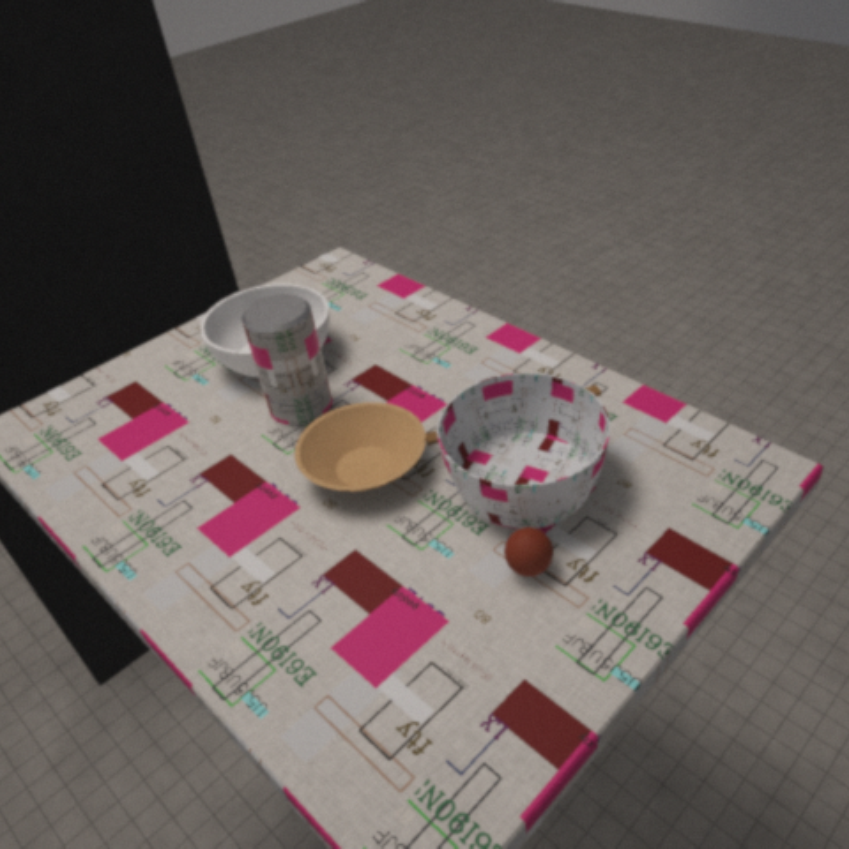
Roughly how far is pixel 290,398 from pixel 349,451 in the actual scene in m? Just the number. 0.08
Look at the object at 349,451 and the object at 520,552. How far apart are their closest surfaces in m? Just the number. 0.12
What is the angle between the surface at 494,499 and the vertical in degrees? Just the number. 10
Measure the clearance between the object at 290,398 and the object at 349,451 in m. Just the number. 0.03
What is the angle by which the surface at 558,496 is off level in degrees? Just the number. 81
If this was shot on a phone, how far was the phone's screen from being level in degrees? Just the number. 50
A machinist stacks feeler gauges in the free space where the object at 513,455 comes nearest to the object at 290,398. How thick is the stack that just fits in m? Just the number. 0.15
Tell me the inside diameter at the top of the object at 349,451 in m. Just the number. 0.11
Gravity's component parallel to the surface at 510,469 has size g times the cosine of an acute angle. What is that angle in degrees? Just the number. 90
